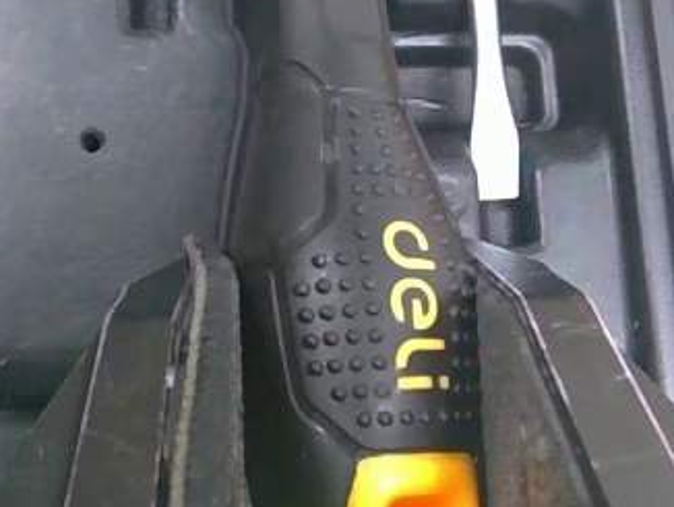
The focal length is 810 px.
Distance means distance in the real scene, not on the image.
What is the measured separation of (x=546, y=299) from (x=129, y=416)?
38mm

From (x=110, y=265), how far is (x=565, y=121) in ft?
0.245

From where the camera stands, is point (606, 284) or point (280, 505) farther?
point (606, 284)

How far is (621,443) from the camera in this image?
6.4 centimetres

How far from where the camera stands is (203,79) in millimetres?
120

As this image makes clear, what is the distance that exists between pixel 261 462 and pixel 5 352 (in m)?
0.050

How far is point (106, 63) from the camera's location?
11.9cm

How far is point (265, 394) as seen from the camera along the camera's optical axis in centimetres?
8.2

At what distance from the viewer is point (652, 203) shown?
0.121 m

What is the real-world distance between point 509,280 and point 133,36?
0.072 meters

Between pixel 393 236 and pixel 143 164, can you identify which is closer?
pixel 393 236

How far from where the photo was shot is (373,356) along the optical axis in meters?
0.080

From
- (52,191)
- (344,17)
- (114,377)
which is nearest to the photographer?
(114,377)

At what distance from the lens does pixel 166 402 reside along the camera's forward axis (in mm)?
65

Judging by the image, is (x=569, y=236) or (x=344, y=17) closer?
(x=344, y=17)

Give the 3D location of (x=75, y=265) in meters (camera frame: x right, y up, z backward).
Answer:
(-0.038, -0.002, -0.115)

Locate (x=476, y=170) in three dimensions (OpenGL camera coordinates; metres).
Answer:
(0.021, 0.013, -0.124)

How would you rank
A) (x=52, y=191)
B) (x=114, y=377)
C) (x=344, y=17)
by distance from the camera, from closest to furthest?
(x=114, y=377) < (x=344, y=17) < (x=52, y=191)

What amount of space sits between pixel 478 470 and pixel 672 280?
5.5cm

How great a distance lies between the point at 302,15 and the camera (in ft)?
0.289

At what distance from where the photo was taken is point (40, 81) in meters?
0.117

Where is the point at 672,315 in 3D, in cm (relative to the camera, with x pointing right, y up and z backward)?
(4.7, -0.9, -12.0)

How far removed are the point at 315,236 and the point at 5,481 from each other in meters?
0.036
